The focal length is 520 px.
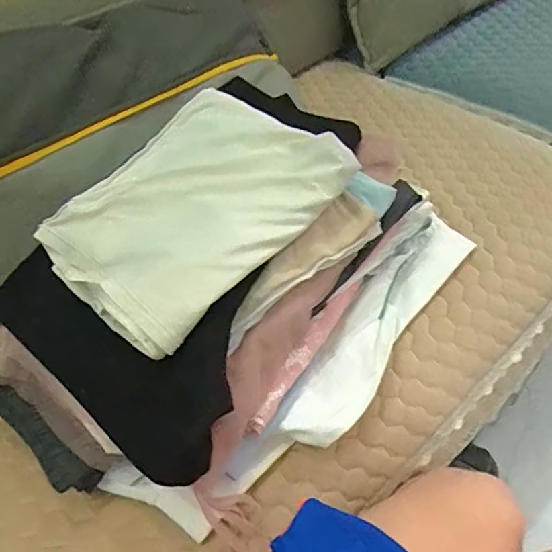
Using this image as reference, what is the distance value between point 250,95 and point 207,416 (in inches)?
16.96

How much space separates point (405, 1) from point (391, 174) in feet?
1.82

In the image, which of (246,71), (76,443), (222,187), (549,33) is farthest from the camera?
(549,33)

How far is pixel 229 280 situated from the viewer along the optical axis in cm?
44.7

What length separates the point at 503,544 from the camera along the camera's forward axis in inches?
15.00

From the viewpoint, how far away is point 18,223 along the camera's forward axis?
69.7cm

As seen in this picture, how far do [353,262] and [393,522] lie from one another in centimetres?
24.8

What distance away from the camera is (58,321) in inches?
21.61

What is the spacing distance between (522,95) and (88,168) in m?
0.78

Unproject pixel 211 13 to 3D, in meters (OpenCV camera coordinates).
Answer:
(-0.099, -0.402, 0.794)

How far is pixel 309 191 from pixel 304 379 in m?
0.19

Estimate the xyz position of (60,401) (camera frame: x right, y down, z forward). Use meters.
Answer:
(-0.212, 0.124, 0.509)

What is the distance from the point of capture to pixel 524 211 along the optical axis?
2.316ft

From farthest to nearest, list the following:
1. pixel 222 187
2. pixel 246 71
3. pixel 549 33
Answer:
pixel 549 33 > pixel 246 71 > pixel 222 187

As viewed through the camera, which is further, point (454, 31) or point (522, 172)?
point (454, 31)

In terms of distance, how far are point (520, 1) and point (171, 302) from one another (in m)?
1.17

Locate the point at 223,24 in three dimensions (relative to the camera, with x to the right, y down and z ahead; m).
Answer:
(-0.081, -0.388, 0.799)

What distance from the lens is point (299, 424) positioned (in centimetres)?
50.1

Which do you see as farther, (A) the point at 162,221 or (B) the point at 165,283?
(A) the point at 162,221

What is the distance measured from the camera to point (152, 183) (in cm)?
56.6

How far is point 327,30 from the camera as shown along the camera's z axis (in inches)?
43.70

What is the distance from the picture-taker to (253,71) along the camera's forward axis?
76.8 centimetres

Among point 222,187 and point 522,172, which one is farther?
point 522,172
